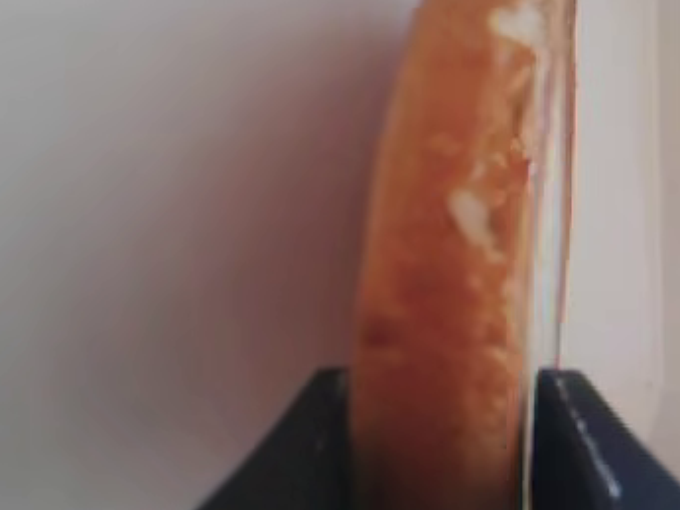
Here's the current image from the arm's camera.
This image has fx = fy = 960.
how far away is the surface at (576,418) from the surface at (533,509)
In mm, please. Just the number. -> 20
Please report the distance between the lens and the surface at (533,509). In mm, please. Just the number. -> 115
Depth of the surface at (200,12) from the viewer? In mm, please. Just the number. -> 131
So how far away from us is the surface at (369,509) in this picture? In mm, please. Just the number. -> 100
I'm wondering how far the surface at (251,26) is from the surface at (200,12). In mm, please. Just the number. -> 9
